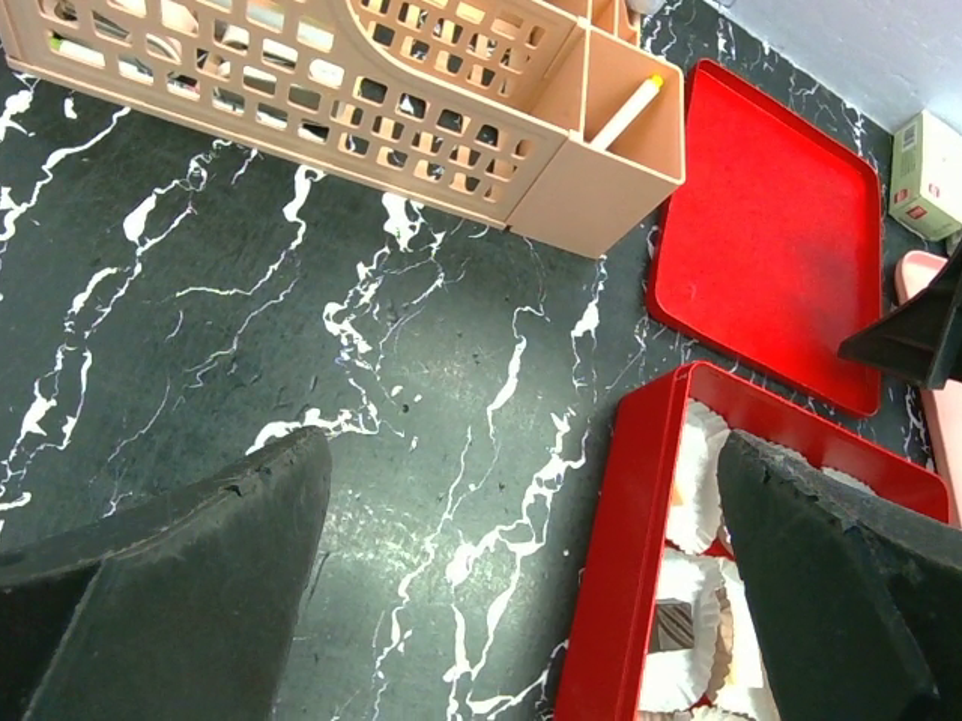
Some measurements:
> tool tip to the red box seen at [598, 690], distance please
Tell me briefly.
19.1 cm away.
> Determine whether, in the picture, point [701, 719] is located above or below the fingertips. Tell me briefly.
Point [701, 719] appears below the fingertips in the picture.
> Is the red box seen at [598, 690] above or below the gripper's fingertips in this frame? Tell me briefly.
The red box seen at [598, 690] appears below the gripper's fingertips in the frame.
